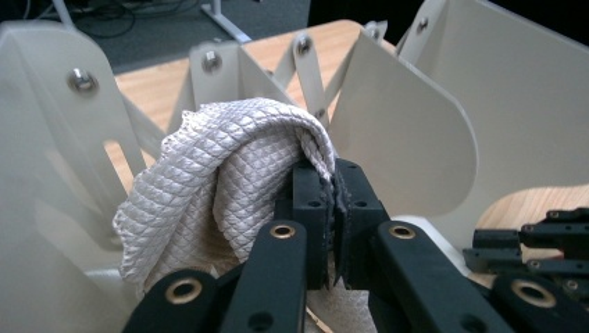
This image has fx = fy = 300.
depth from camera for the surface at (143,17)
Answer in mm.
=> 1634
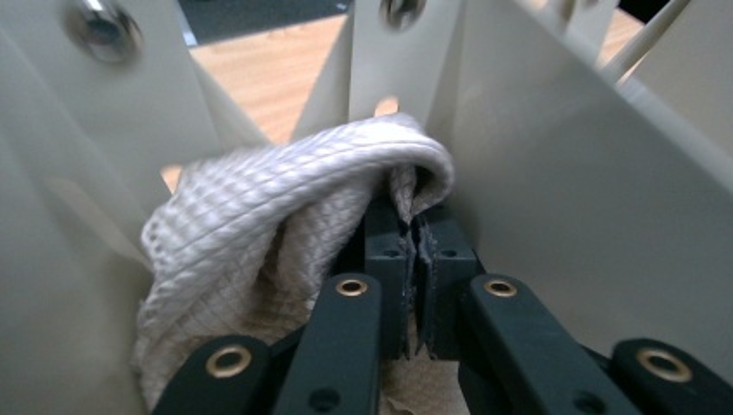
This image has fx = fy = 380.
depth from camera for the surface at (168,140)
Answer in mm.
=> 82
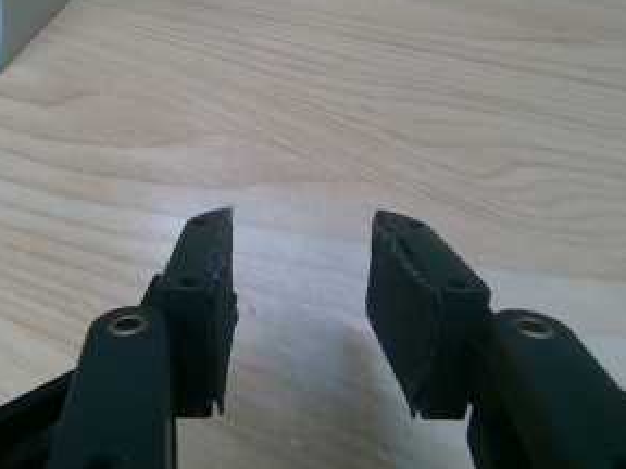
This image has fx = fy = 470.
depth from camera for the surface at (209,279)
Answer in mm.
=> 75
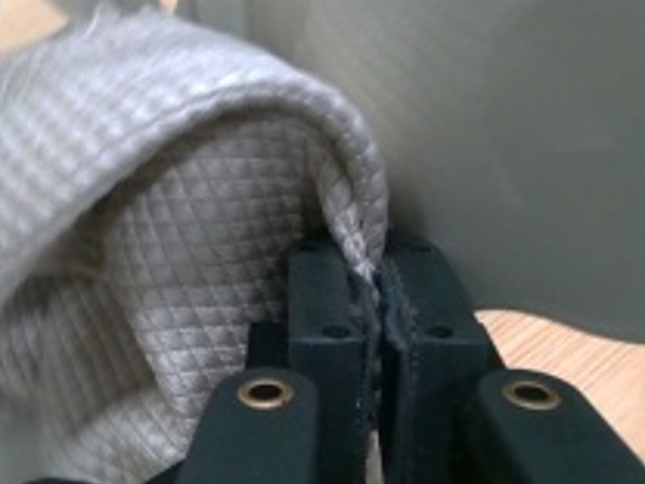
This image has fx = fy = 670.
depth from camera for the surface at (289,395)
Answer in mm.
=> 71
